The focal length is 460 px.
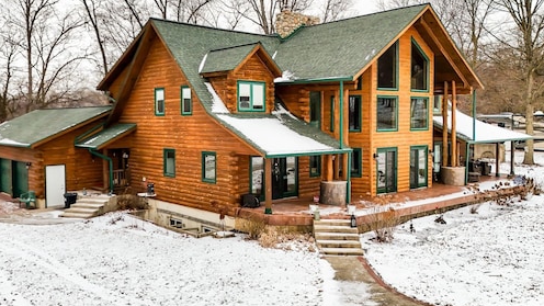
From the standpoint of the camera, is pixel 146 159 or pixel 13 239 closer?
pixel 13 239

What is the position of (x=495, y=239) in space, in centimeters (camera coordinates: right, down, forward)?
(653, 253, 1402)

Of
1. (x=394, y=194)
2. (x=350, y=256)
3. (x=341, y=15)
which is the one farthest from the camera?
(x=341, y=15)

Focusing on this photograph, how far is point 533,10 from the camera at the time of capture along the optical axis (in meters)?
28.5

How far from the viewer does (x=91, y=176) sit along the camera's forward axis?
19.5 m

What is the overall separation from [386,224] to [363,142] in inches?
163

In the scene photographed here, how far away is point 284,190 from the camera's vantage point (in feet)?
55.0

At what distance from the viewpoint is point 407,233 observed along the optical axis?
14.9 meters

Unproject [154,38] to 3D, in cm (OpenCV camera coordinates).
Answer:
(-470, -454, 1783)

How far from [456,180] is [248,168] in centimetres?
1032

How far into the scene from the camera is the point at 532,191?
21.0 m

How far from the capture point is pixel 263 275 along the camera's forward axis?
408 inches

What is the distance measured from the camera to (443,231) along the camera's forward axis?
1505 centimetres

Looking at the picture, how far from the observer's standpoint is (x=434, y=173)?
2171 cm

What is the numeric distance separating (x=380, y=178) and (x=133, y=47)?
11277 millimetres

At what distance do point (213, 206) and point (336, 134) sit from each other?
5.13m

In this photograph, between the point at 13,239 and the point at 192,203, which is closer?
the point at 13,239

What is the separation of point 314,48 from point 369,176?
580cm

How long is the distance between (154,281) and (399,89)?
12451 millimetres

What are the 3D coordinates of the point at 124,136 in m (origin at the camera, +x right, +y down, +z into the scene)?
(-6.22, -0.69, 18.94)

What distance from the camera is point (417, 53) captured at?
63.3 ft

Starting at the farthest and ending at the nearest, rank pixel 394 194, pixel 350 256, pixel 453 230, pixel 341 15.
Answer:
pixel 341 15 > pixel 394 194 > pixel 453 230 > pixel 350 256

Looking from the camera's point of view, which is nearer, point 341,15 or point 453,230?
point 453,230
